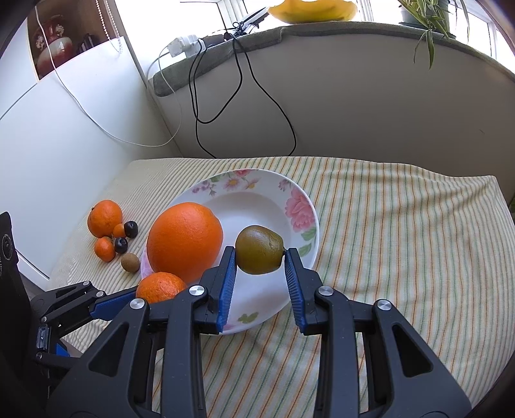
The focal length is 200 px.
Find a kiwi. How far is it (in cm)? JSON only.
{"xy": [260, 249], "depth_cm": 11.1}
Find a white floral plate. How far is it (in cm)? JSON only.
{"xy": [242, 198], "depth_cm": 22.1}
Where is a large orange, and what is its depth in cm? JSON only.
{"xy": [104, 216], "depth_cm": 25.3}
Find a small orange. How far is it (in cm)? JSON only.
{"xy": [161, 286], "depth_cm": 10.4}
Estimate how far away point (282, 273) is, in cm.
14.9
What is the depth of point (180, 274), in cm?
14.5
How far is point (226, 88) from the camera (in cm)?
40.6
